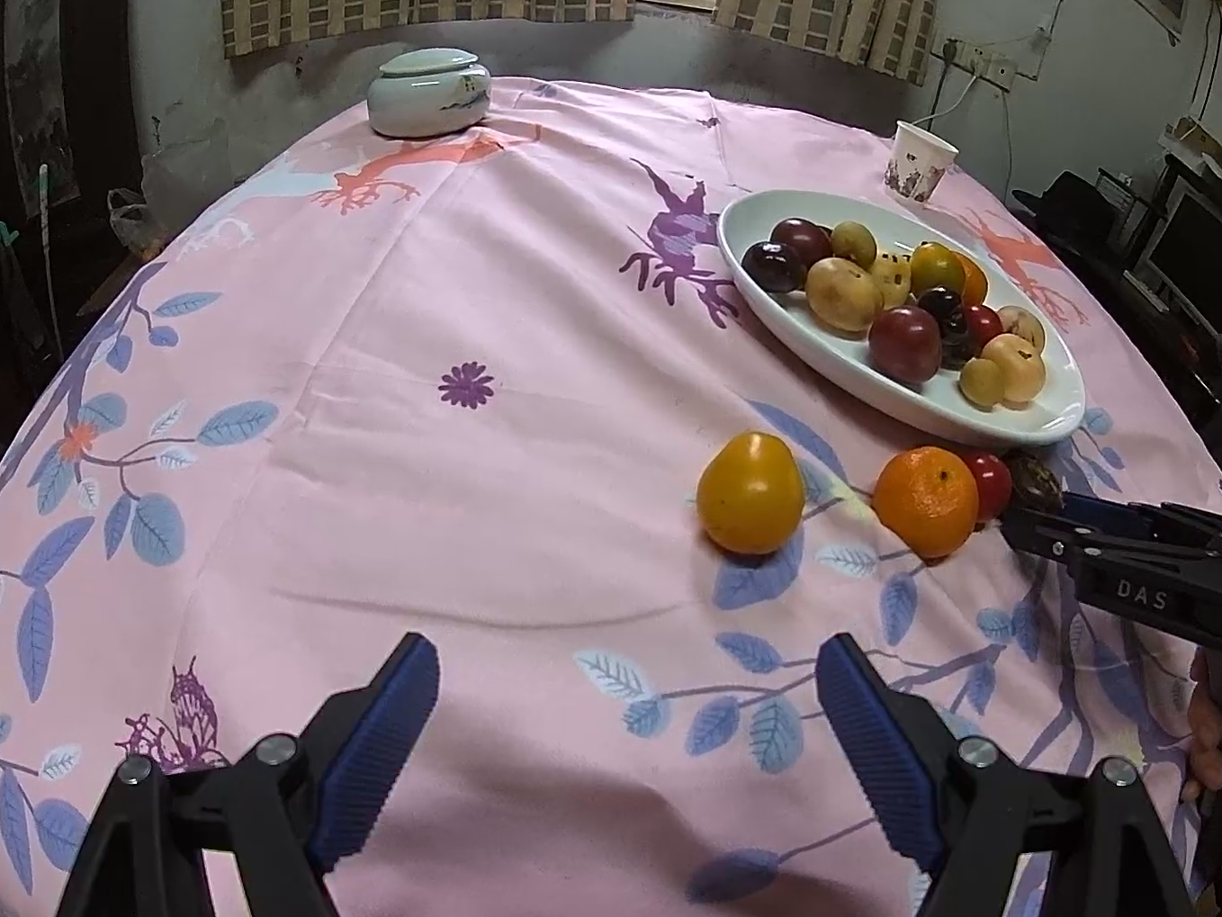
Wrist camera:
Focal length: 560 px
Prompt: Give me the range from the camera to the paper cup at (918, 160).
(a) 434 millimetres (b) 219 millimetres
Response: a

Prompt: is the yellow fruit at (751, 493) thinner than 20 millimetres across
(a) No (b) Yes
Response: a

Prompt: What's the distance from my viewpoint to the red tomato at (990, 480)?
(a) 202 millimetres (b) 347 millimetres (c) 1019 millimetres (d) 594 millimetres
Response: a

